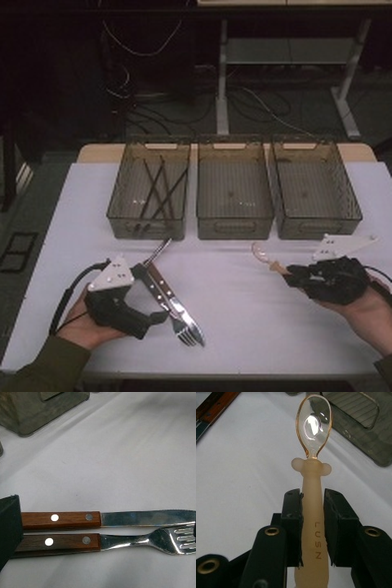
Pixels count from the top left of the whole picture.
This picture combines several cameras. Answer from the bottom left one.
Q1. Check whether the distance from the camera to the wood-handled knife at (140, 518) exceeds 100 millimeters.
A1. Yes.

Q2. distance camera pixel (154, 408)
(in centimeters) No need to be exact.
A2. Pixel (154, 408) sits about 30 centimeters away.

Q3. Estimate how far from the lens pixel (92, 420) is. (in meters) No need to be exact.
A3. Around 0.26 meters.

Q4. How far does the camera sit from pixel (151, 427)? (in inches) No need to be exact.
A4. Depth: 10 inches.

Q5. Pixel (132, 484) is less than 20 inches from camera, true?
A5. Yes.

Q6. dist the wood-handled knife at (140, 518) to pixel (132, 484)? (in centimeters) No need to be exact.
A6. Looks like 4 centimeters.

